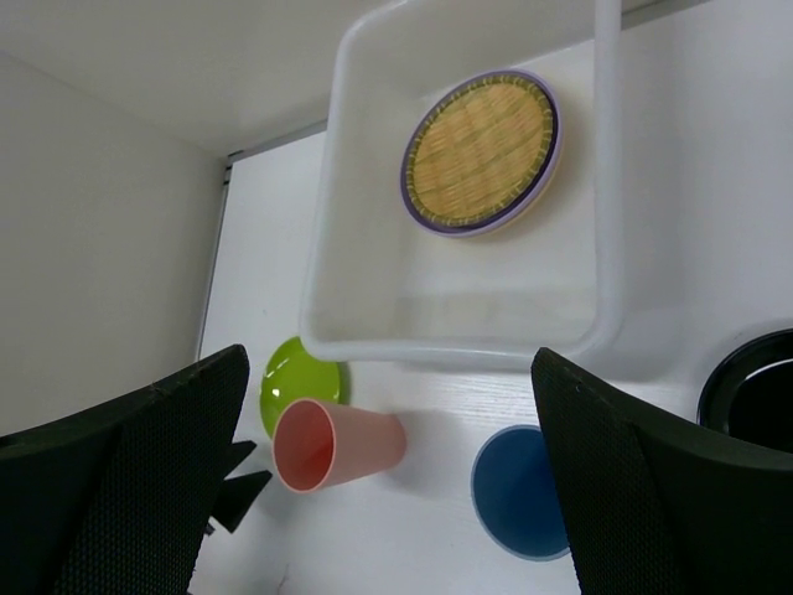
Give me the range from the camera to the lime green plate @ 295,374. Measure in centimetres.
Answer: 66.4cm.
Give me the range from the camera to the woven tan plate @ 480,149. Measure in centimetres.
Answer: 53.6cm.
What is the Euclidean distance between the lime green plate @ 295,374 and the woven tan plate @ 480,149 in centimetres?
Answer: 37.9cm.
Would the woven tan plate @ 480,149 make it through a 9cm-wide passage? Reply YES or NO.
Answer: NO.
